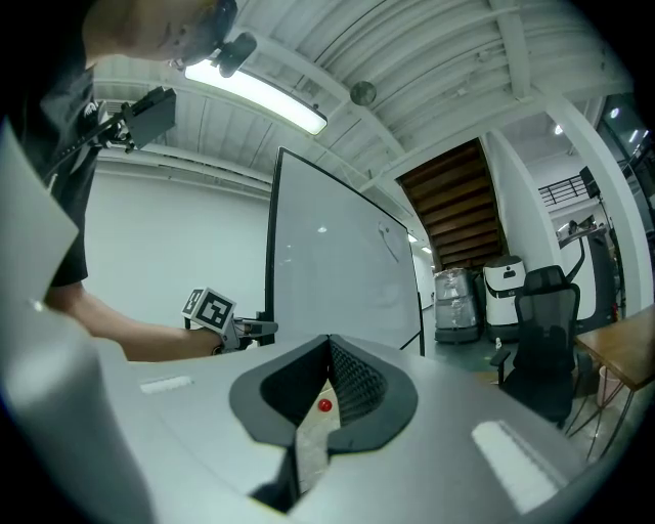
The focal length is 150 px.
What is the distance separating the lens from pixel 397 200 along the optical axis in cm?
234.5

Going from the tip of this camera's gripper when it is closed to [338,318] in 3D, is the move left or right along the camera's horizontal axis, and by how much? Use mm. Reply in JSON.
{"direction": "right", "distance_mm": 39}

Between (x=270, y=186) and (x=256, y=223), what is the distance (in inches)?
21.36

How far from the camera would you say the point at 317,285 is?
483 mm

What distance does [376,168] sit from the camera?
1983mm

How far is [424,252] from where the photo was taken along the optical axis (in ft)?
16.36

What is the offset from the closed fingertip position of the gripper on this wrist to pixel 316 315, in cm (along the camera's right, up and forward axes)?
(-3.0, -11.4, 34.6)

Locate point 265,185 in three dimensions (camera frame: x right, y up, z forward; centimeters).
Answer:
(-83.8, 99.2, 185.0)

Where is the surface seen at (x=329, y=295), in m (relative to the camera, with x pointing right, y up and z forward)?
(0.001, -0.115, 0.505)

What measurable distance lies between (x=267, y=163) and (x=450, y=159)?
2383 mm

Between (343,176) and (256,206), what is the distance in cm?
136.3

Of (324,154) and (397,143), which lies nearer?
(397,143)

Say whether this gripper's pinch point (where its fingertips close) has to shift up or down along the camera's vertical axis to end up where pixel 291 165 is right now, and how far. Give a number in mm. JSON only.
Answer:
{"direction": "up", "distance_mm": 408}

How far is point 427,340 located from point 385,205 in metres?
2.43

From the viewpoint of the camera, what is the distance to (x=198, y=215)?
1533 mm

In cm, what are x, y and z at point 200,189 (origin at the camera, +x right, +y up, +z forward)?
(-170.5, 93.7, 159.2)

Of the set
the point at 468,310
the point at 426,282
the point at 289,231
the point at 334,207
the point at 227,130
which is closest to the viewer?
the point at 289,231

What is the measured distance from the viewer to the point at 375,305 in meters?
0.68

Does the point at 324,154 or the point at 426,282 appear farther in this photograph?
the point at 426,282

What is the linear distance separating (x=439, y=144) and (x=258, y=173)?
6.875ft

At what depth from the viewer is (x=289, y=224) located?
0.46 meters

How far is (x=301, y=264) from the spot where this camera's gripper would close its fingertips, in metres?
0.36

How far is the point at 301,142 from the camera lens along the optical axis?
1.55 m

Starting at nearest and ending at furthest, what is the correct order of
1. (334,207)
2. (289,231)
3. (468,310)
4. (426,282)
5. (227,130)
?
(289,231)
(334,207)
(227,130)
(468,310)
(426,282)

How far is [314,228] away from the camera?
52.8 cm

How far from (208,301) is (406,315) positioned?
102.3 cm

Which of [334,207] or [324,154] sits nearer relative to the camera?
[334,207]
